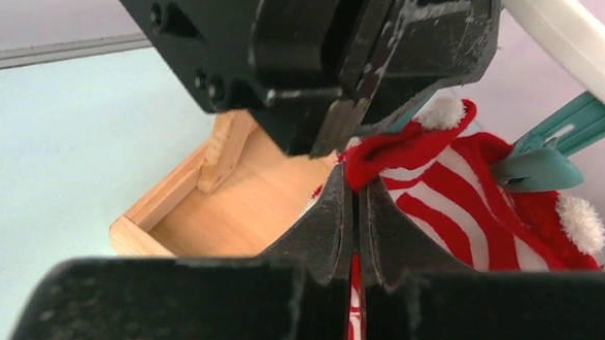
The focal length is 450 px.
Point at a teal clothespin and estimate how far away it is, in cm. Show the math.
Pixel: (537, 169)
Edges: (539, 124), (583, 181)
Span in the image = √((583 − 539)² + (181 − 124)²) = 72 px
True span ≈ 2.4 cm
Depth = focal length × true span ÷ span in the image = 450 × 2.4 ÷ 72 = 15.0 cm
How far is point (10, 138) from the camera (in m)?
0.44
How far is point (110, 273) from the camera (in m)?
0.03
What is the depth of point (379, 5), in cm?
6.0
